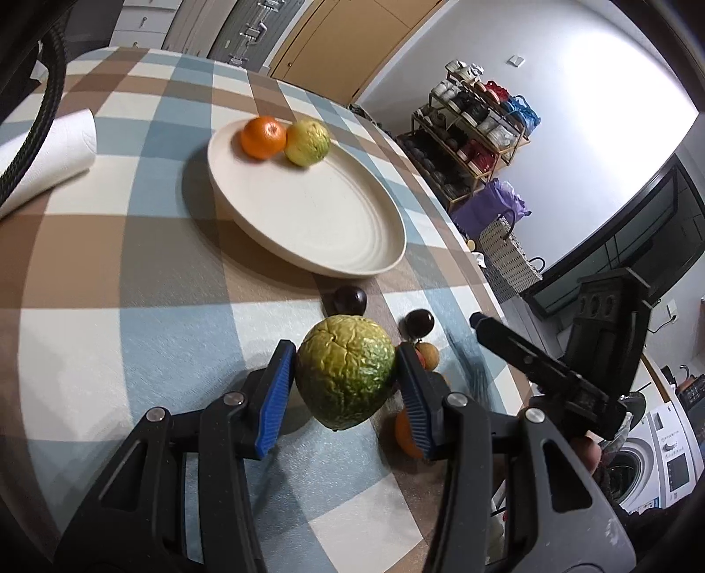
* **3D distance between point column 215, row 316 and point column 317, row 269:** 3.3 in
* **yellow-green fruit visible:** yep
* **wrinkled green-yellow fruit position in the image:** column 346, row 370
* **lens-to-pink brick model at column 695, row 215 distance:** pink brick model not visible
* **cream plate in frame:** yep
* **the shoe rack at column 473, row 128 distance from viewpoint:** 64.4 in
